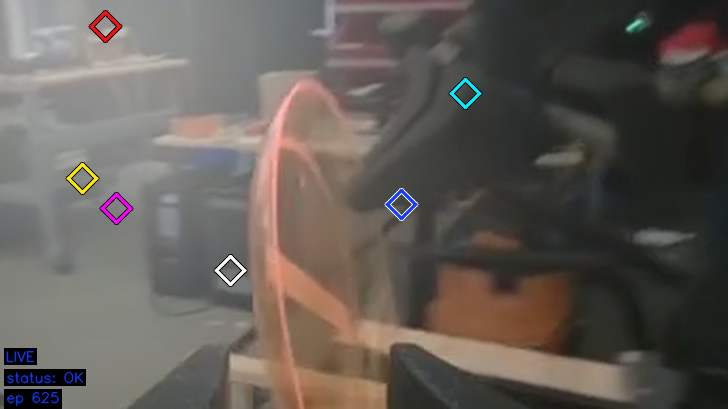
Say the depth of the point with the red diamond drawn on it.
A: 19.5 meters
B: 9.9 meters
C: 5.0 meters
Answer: C
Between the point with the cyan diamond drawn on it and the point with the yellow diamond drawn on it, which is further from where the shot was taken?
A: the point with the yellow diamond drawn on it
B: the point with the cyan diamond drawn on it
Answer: A
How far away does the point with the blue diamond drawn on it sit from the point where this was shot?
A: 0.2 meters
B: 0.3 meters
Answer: B
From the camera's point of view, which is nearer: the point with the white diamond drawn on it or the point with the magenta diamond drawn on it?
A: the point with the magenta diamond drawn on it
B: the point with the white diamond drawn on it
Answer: B
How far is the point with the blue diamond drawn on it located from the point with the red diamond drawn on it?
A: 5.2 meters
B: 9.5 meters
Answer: A
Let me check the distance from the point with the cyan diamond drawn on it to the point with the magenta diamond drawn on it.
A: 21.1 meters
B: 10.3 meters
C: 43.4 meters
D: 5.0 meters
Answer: D
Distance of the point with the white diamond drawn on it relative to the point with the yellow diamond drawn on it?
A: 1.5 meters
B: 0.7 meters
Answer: A
